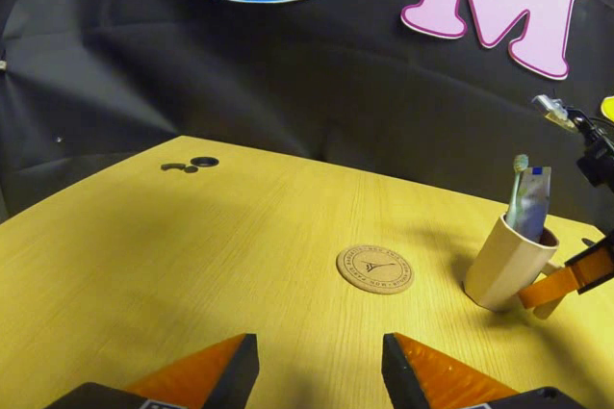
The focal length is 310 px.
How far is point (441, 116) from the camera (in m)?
0.546
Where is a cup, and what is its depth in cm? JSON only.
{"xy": [513, 257], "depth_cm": 26.5}
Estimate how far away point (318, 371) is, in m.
0.199
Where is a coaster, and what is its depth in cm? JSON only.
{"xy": [371, 267], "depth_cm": 33.6}
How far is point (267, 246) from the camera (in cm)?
34.5
